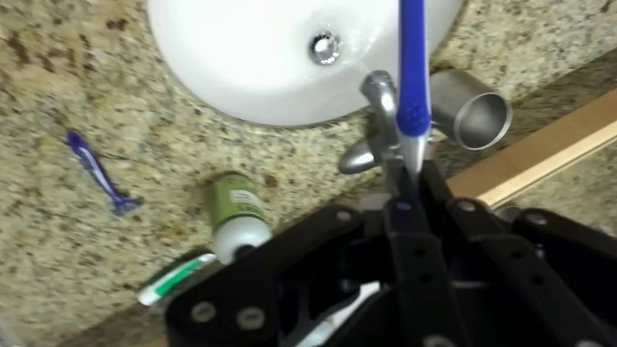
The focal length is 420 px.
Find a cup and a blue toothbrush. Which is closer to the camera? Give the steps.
Cup: at (459, 98), depth ≈ 54.4 cm
Blue toothbrush: at (413, 35), depth ≈ 15.5 cm
Compare the depths: 15.5 < 54.4
Closer: blue toothbrush
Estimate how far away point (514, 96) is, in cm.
67.1
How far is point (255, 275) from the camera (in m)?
0.09
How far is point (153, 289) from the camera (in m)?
0.62
